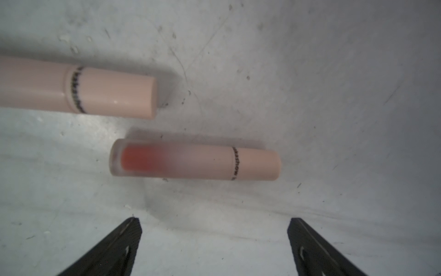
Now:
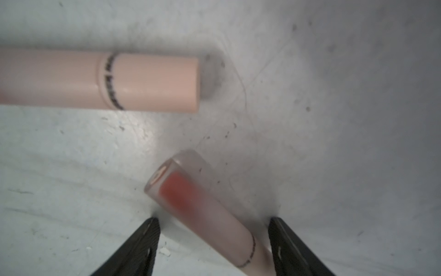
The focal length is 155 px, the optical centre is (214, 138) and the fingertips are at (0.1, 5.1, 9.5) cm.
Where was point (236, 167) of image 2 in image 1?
[194, 131]
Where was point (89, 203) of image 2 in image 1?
[45, 180]
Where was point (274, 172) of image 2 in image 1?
[227, 135]
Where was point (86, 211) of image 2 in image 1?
[42, 190]
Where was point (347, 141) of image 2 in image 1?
[280, 105]
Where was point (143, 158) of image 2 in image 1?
[103, 127]
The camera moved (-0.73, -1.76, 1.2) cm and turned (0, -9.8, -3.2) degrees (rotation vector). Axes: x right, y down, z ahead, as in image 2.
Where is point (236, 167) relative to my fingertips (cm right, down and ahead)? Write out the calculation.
Same point in image 1: (194, 131)
Lens distortion: small
Corrected for the turn = (194, 131) rotated by (0, 9.8, 3.2) degrees = (221, 131)
Shift in y = 131 - 167 = -36 px
Pixels from centre = 131 - 138 = -7 px
Depth = (focal length * move down - pixels from centre * move ahead) / shift = (155 * (-1.76) - (-7) * 1.2) / (-36) = (-272.8 - (-8.4)) / (-36) = -264.4 / (-36) = 7.3 cm
Right of the camera = (x - centre x) * depth / focal length = (236 - 214) * 7.3 / 155 = 1.0 cm
Down from the camera = (y - centre y) * depth / focal length = (167 - 138) * 7.3 / 155 = 1.4 cm
Offset = (right, down, depth) - fingertips = (1.0, 1.4, 7.3) - (0.1, 5.1, 9.5) = (0.9, -3.7, -2.2) cm
If I closed now, would that point be between the fingertips? no
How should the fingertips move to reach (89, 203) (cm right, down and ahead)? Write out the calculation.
Same point in image 1: (45, 180)
Lens distortion: small
Corrected for the turn = (45, 180) rotated by (0, 9.8, 3.2) degrees = (93, 166)
Shift in y = 166 - 203 = -37 px
Pixels from centre = 166 - 138 = 28 px
Depth = (focal length * move down - pixels from centre * move ahead) / shift = (155 * (-1.76) - 28 * 1.2) / (-37) = (-272.8 - 33.6) / (-37) = -306.4 / (-37) = 8.3 cm
Right of the camera: about -6.7 cm
Down from the camera: about 3.3 cm
Offset = (right, down, depth) - fingertips = (-6.7, 3.3, 8.3) - (0.1, 5.1, 9.5) = (-6.8, -1.8, -1.2) cm
If I closed now, would that point be between the fingertips? no
